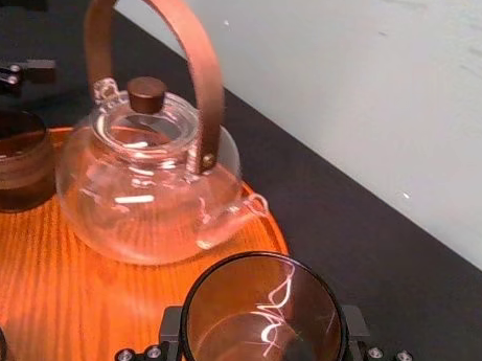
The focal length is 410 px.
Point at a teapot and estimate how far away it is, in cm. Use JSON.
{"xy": [151, 184], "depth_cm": 27.7}
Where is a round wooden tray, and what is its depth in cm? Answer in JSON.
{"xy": [69, 306], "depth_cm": 28.4}
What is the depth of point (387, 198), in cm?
42.1
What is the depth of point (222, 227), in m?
0.291
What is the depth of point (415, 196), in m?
0.395
